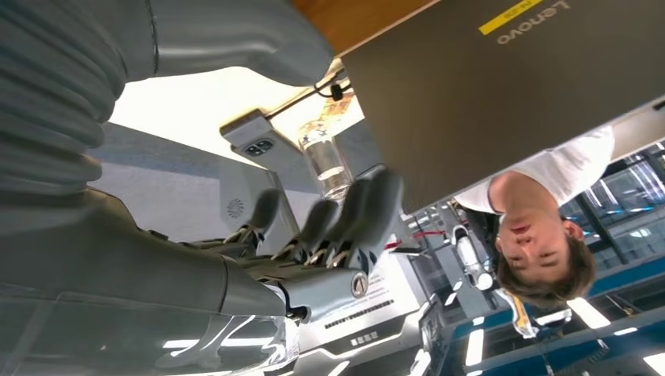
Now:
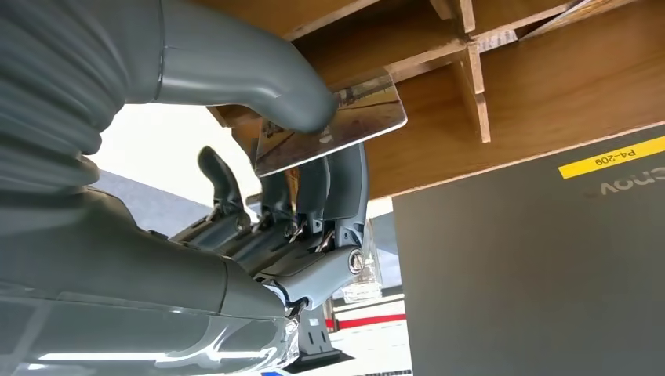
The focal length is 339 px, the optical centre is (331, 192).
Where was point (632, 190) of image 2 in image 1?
[533, 30]
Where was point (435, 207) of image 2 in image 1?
[392, 85]
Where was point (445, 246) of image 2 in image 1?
[405, 110]
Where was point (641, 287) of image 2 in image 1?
[544, 92]
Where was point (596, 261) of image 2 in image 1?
[514, 85]
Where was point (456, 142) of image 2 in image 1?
out of view
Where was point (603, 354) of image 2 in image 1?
[526, 141]
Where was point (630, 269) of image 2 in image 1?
[536, 83]
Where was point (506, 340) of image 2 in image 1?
[463, 157]
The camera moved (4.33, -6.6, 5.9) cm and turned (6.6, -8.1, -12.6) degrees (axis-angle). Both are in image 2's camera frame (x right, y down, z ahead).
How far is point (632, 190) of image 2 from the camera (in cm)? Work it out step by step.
Match in image 1: (533, 30)
Lens distortion: small
Without the rotation = (533, 30) rotated by (-6.6, 8.1, 12.6) degrees = (623, 116)
Disparity in y = 116 − 190 = -74 px
Pixels from centre = 116 − 192 = -76 px
Depth = (focal length × move down − pixels from centre × move ahead) / disparity = (339 × (-6.6) − (-76) × 5.9) / (-74) = (-2237.4 − (-448.4)) / (-74) = -1789 / (-74) = 24.2 cm
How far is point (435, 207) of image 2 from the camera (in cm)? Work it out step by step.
Match in image 1: (392, 85)
Lens distortion: small
Without the rotation = (392, 85) rotated by (-6.6, 8.1, 12.6) degrees = (459, 144)
Disparity in y = 144 − 207 = -63 px
Pixels from centre = 144 − 192 = -48 px
Depth = (focal length × move down − pixels from centre × move ahead) / disparity = (339 × (-6.6) − (-48) × 5.9) / (-63) = (-2237.4 − (-283.2)) / (-63) = -1954.2 / (-63) = 31.0 cm
